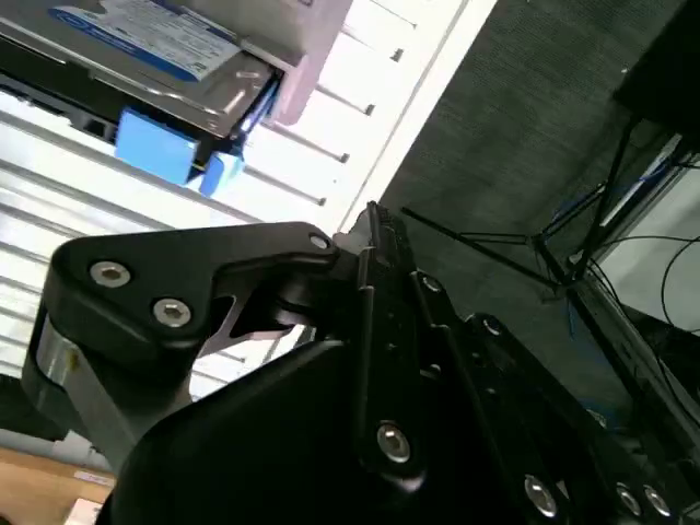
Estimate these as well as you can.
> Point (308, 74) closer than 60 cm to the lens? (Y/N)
Y.
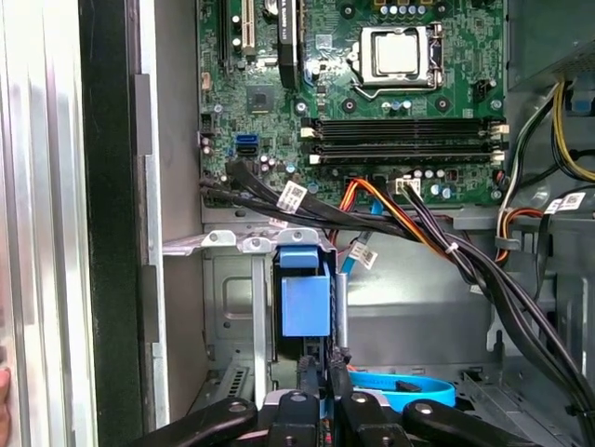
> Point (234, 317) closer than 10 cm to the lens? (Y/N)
N.
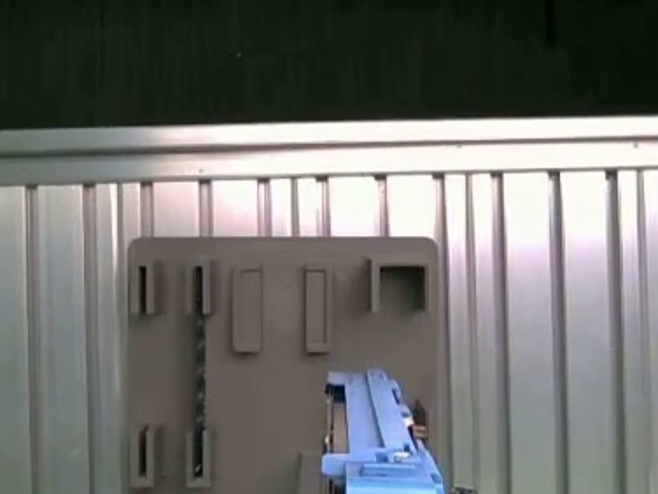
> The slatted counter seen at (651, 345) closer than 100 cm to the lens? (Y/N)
Y.
